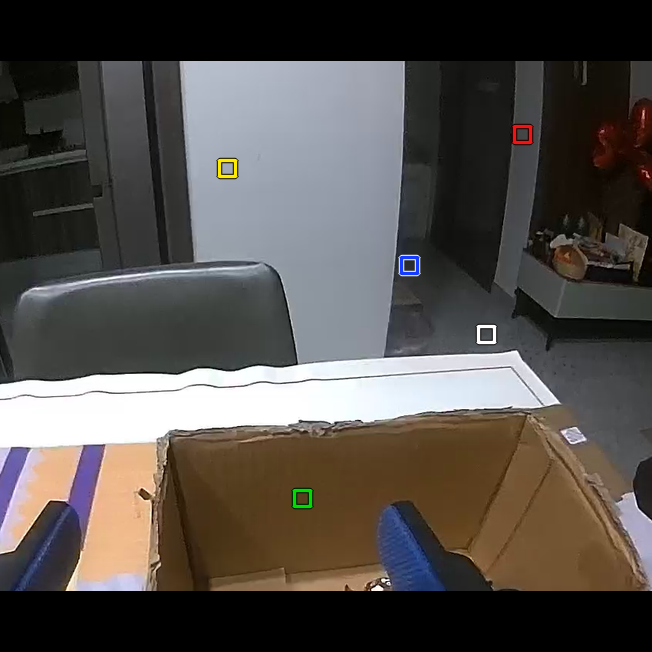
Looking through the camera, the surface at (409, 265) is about 3.1 metres away.
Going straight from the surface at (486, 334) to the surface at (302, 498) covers 2.2 metres.
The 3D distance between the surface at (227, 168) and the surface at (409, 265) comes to 2.1 metres.
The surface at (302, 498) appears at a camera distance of 0.3 metres.
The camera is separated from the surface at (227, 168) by 1.2 metres.
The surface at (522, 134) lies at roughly 2.3 metres from the camera.
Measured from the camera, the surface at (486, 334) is 2.3 metres away.
